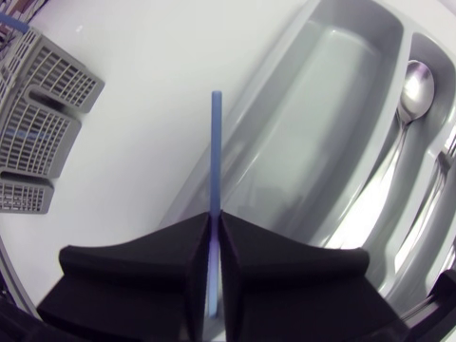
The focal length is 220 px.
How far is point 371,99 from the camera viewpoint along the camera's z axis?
0.143 meters

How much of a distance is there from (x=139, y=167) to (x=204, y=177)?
0.317ft

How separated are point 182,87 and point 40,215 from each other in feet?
0.936

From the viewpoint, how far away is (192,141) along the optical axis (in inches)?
7.50

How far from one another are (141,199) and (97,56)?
0.230 m

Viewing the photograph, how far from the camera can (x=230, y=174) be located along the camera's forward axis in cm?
16.7

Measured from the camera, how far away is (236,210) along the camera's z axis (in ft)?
0.565

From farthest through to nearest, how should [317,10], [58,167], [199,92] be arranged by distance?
1. [58,167]
2. [199,92]
3. [317,10]

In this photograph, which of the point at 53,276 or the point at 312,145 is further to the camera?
the point at 53,276

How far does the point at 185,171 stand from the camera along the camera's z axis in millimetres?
188

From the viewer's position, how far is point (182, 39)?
0.211m

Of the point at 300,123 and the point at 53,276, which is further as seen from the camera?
the point at 53,276

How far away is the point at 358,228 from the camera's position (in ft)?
0.478

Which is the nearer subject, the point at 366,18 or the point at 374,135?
the point at 374,135

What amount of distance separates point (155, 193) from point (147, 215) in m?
0.024

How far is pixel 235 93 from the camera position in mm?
188

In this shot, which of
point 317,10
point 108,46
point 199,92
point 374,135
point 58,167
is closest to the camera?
point 374,135

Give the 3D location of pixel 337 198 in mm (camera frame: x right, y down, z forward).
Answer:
(64, 16, 114)

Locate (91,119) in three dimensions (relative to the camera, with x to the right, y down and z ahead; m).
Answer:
(-0.169, -0.062, 0.224)

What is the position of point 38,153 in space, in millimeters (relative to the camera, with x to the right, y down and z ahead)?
(-222, -17, 181)

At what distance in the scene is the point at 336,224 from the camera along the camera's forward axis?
11.1cm

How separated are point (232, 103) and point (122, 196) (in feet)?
0.468

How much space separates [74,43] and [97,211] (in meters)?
0.319
